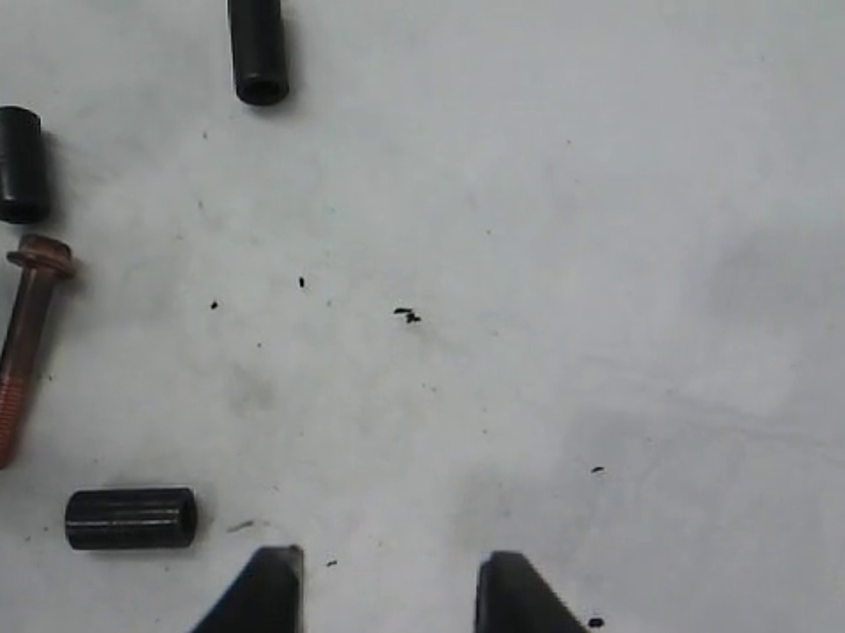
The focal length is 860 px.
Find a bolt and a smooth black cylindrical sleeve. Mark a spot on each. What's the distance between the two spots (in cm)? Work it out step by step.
Bolt: pixel (46, 260), depth ≈ 27.8 cm
Smooth black cylindrical sleeve: pixel (120, 519), depth ≈ 25.5 cm
Gap across the image ≈ 8.5 cm
Depth gap = 27.8 − 25.5 = 2.3 cm
Straight-line distance = √(gap across the image² + depth gap²) = √(8.5² + 2.3²) = 8.8 cm
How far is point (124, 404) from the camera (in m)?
0.277
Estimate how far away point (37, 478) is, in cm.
27.5
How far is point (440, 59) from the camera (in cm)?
29.0
